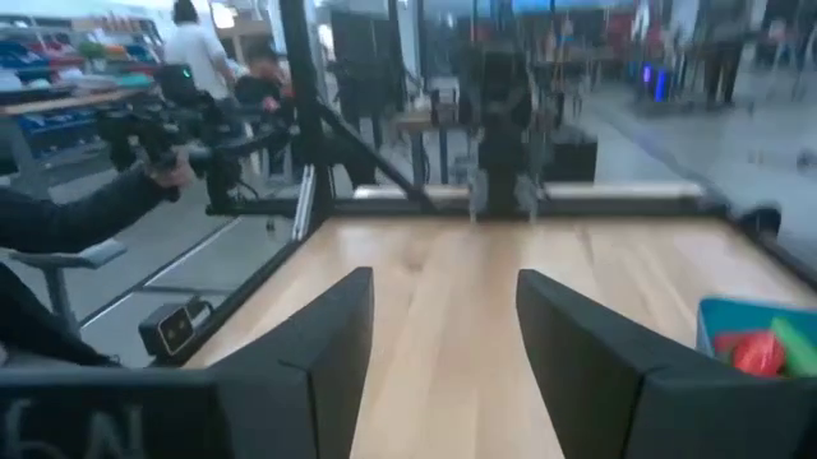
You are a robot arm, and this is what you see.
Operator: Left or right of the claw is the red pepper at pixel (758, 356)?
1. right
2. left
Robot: 1
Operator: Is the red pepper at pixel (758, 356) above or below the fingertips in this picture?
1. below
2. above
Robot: 1
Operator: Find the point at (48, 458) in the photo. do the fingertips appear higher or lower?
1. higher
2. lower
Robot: 1
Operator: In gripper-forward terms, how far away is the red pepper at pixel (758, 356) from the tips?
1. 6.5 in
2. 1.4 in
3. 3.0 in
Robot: 1
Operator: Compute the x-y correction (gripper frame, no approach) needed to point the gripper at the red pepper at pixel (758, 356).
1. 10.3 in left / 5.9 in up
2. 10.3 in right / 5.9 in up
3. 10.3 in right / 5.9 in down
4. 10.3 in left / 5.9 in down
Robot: 3
